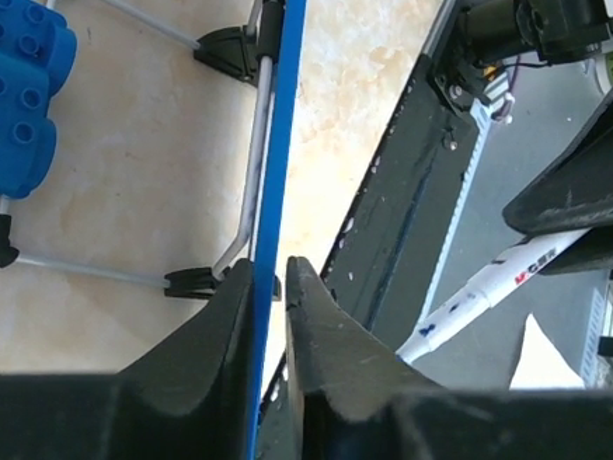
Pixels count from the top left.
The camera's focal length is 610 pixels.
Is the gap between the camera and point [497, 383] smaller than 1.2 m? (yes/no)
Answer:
yes
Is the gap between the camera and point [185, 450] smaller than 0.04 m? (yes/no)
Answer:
no
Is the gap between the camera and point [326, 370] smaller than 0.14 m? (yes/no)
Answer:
yes
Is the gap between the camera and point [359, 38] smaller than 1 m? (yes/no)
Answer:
yes
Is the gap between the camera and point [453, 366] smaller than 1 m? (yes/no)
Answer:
yes
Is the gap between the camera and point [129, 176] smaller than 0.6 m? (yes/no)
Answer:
yes
